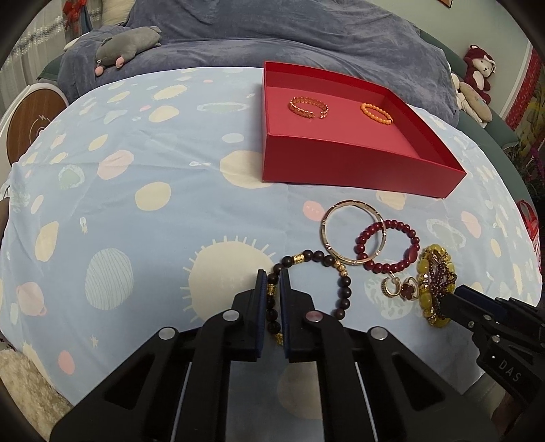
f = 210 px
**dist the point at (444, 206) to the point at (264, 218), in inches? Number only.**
9.1

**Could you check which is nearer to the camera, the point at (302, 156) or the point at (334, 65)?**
point at (302, 156)

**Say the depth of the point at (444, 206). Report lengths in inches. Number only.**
7.9

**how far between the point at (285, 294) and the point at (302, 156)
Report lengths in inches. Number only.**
4.2

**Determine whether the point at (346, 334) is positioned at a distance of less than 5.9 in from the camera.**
Yes

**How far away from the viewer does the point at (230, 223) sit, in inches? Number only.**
6.0

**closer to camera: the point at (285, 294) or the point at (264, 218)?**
point at (285, 294)

